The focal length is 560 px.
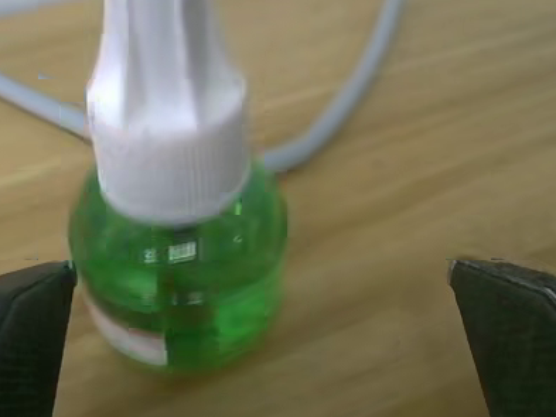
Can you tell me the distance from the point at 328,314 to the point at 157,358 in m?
0.047

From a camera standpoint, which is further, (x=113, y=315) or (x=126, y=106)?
(x=113, y=315)

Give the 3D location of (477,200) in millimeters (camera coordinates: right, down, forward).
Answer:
(60, -2, 177)

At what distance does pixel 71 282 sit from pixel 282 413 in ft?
0.195

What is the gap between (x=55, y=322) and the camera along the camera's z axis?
8.6 cm

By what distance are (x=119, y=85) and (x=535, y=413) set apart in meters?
0.073

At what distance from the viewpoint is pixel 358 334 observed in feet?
0.455

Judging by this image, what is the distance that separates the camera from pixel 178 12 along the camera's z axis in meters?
0.071

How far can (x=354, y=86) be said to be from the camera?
206 millimetres

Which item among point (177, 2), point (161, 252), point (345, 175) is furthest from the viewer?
point (345, 175)

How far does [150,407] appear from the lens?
11.9cm

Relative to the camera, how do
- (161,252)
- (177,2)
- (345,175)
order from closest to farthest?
(177,2) < (161,252) < (345,175)

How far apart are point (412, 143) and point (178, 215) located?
120mm

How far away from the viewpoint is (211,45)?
0.079 meters

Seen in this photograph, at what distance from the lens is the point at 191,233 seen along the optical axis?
0.098m

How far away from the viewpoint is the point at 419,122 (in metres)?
0.201

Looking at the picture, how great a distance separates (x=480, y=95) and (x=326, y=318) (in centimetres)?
11.7

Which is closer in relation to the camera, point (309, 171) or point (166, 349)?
point (166, 349)

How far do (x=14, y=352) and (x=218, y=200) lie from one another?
0.040m

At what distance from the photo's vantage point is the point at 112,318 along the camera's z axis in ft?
0.355

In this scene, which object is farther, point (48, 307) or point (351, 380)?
point (351, 380)

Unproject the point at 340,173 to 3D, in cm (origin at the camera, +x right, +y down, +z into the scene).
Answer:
(1.9, -1.1, 18.1)

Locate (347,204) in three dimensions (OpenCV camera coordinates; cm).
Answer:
(2.0, -0.1, 17.2)
